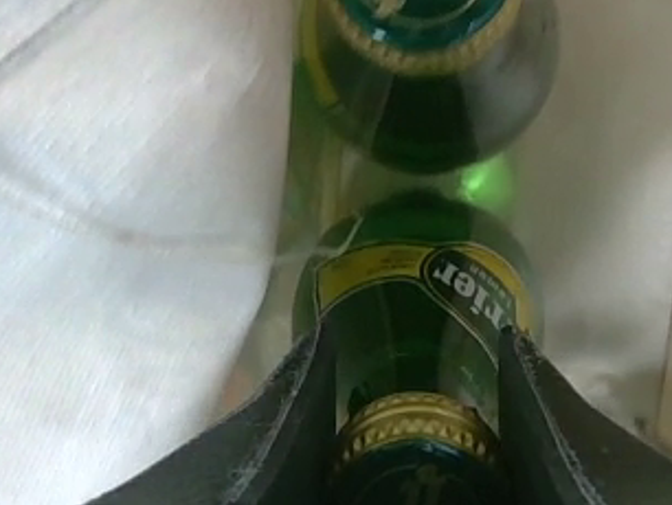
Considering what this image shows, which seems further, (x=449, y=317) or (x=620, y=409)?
(x=620, y=409)

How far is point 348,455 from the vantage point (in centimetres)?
11.7

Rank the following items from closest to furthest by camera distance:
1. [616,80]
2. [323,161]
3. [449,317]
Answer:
[449,317]
[323,161]
[616,80]

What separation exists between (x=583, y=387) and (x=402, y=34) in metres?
0.217

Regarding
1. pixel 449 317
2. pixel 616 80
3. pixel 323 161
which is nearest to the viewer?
pixel 449 317

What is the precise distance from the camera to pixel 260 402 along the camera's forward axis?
111mm

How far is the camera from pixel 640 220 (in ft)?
0.948

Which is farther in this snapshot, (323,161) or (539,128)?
(539,128)

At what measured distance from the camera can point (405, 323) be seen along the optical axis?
0.516 ft

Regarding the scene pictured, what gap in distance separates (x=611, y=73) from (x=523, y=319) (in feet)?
0.453

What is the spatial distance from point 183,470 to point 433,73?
61 mm

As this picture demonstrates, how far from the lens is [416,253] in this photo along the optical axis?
6.71 inches

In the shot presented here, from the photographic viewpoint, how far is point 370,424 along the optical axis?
0.120 metres

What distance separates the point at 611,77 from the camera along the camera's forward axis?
0.924 feet

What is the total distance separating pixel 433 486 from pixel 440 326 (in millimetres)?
46

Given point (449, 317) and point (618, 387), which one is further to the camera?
point (618, 387)

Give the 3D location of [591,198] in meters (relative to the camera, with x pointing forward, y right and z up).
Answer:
(0.289, 0.088, 0.019)

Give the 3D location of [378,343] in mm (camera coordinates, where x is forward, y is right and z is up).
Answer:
(155, 8, -16)

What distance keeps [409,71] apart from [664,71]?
0.196 meters

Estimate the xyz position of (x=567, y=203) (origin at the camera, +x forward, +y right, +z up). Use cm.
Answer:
(29.0, 8.0, 1.7)

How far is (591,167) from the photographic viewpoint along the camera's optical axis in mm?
288

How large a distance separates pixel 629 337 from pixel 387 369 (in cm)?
17.2

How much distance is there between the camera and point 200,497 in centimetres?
8.2
